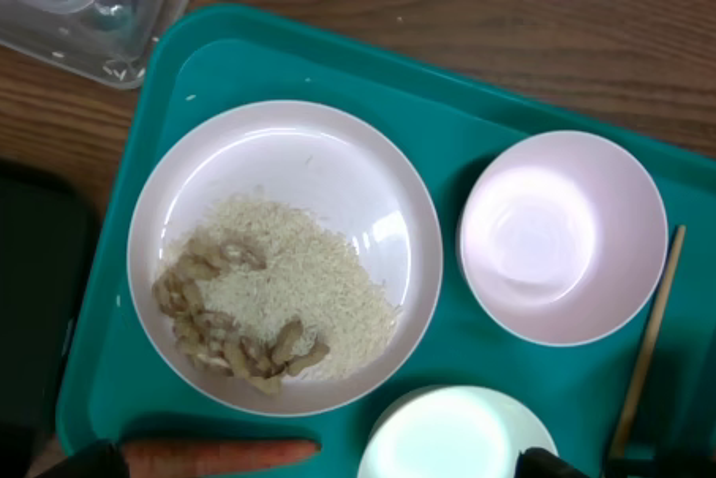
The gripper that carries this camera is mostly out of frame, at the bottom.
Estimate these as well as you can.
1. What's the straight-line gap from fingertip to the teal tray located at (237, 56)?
28.2 centimetres.
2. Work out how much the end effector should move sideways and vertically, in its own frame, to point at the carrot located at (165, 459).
9.2 centimetres to the left / 15.1 centimetres down.
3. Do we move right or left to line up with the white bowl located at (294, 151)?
Left.
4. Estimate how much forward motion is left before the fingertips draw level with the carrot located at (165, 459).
15.4 centimetres.
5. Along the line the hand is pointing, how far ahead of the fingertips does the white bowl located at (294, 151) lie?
24.6 centimetres.
